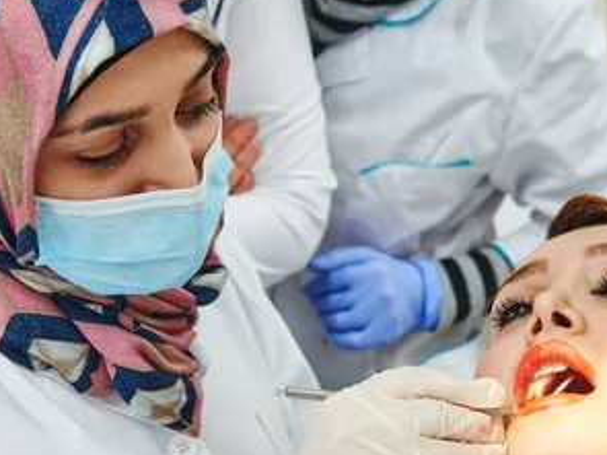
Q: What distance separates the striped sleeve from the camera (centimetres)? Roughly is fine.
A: 166 centimetres
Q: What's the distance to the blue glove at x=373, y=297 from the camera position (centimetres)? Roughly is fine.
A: 163 centimetres
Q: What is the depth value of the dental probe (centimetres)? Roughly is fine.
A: 131 centimetres
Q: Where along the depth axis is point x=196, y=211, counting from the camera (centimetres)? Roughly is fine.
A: 122 centimetres
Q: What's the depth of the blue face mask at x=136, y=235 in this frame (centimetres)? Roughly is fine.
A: 121 centimetres
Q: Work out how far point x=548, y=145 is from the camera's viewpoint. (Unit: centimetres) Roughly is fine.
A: 167 centimetres
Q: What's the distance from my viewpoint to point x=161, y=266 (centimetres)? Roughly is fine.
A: 123 centimetres
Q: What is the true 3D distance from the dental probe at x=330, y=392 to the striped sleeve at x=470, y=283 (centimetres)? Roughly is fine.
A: 38 centimetres
